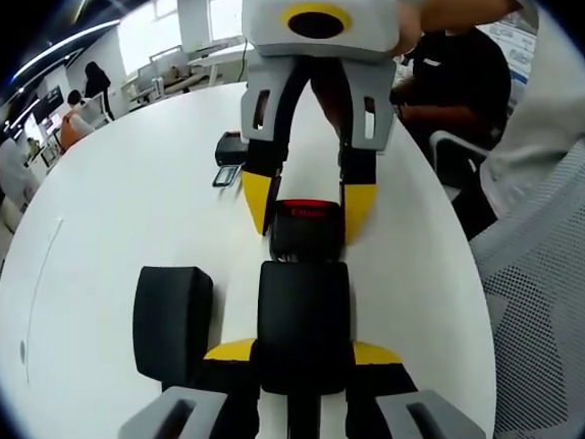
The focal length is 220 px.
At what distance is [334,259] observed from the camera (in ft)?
0.487

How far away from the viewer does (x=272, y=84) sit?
0.120m

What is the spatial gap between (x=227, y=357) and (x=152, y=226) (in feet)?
0.510

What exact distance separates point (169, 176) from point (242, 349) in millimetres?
218

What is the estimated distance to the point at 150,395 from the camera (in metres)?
0.088

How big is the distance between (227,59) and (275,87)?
2.075 m

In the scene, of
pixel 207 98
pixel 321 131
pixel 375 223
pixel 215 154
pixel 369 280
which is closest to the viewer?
pixel 369 280

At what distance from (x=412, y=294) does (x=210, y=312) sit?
145 millimetres

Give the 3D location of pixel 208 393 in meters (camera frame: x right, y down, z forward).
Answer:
(-0.029, 0.058, 0.051)

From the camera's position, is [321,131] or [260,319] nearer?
[260,319]

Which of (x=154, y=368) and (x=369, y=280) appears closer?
(x=154, y=368)

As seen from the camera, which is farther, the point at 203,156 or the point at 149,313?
the point at 203,156

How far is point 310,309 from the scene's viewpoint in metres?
0.099

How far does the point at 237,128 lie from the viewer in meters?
0.290

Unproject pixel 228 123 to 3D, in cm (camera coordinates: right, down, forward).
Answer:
(-9.9, -15.1, 30.4)

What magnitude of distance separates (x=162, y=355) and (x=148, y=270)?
0.059 metres

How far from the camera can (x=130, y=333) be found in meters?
0.115

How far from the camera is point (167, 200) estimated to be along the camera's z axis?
199mm

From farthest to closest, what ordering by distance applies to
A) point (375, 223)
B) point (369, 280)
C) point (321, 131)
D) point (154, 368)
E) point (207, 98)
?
point (207, 98) > point (321, 131) > point (375, 223) > point (369, 280) > point (154, 368)

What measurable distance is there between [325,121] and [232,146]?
0.152 meters

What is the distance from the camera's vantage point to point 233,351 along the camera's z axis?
8.3 cm

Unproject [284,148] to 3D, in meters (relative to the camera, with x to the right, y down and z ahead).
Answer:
(-0.006, -0.050, 0.146)

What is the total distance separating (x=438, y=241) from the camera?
0.538 ft
